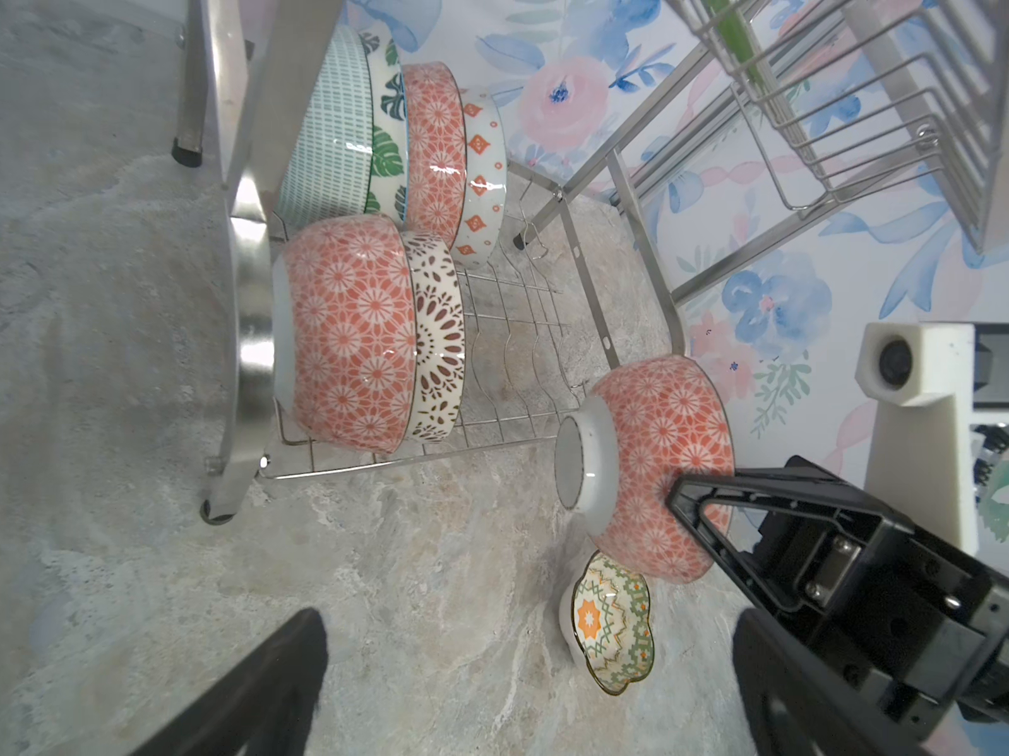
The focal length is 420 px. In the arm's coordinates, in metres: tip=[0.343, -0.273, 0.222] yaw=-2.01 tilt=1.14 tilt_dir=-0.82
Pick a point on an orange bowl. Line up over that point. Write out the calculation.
Orange bowl: at (344, 334)
Where the gripper would land: (290, 652)
Error right in the picture ~ -0.039 m, ignoring height (the point only appears right of the landing spot because of the viewpoint)
Error up in the picture ~ 0.101 m
Picture right, in the arm's axes = (cos(yaw), sin(yaw)) = (cos(-2.01), sin(-2.01)) = (-0.425, -0.905)
Picture up, in the arm's axes = (-sin(yaw), cos(yaw)) = (0.905, -0.425)
Move = error right * picture right + error up * picture up = -0.039 * (-0.425, -0.905) + 0.101 * (0.905, -0.425) = (0.108, -0.008) m
New position = tip + move = (0.343, -0.273) + (0.108, -0.008) = (0.451, -0.281) m
Distance to move = sqrt(0.108**2 + (-0.008)**2) = 0.108 m
Lined up already (within 0.02 m)? 0.108 >= 0.02, so no
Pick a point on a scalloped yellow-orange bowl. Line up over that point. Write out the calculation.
Scalloped yellow-orange bowl: at (614, 622)
Where the gripper would land: (290, 652)
Error right in the picture ~ 0.259 m
Error up in the picture ~ 0.021 m
Picture right, in the arm's axes = (cos(yaw), sin(yaw)) = (cos(-2.01), sin(-2.01)) = (-0.425, -0.905)
Picture up, in the arm's axes = (-sin(yaw), cos(yaw)) = (0.905, -0.425)
Move = error right * picture right + error up * picture up = 0.259 * (-0.425, -0.905) + 0.021 * (0.905, -0.425) = (-0.091, -0.243) m
New position = tip + move = (0.343, -0.273) + (-0.091, -0.243) = (0.252, -0.516) m
Distance to move = sqrt((-0.091)**2 + (-0.243)**2) = 0.259 m
Lined up already (within 0.02 m)? 0.259 >= 0.02, so no
